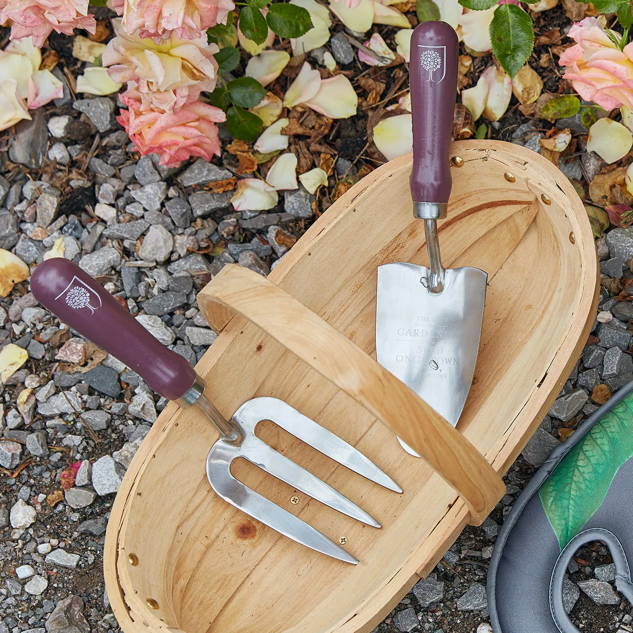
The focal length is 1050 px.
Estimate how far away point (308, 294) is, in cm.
72.2
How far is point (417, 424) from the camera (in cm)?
57.3
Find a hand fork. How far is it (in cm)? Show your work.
Position in the image: (190, 390)
Endpoints: (38, 268), (378, 527)
Span in the image = sqrt((378 - 38)**2 + (527 - 268)**2) = 427 px
Physical span ~ 28.2 cm
Distance = focal length * physical span / span in the image = 1050 * 28.2 / 427 = 69.3 cm
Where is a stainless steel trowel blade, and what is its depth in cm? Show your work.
Position in the image: (431, 331)
Endpoints: (416, 265), (450, 423)
Span in the image = sqrt((450 - 416)**2 + (423 - 265)**2) = 162 px
Physical span ~ 11.3 cm
Distance = focal length * physical span / span in the image = 1050 * 11.3 / 162 = 73.2 cm
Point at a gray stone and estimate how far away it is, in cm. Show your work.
Position in the image: (29, 140)
Endpoints: (24, 164), (39, 107)
Span in the image = sqrt((39 - 24)**2 + (164 - 107)**2) = 59 px
Physical span ~ 4.8 cm
Distance = focal length * physical span / span in the image = 1050 * 4.8 / 59 = 85.4 cm
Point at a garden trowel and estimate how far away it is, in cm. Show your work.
Position in the image: (430, 293)
Endpoints: (414, 452), (433, 21)
Span in the image = sqrt((433 - 414)**2 + (452 - 21)**2) = 431 px
Physical span ~ 30.0 cm
Distance = focal length * physical span / span in the image = 1050 * 30.0 / 431 = 73.1 cm
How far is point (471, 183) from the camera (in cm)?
73.1
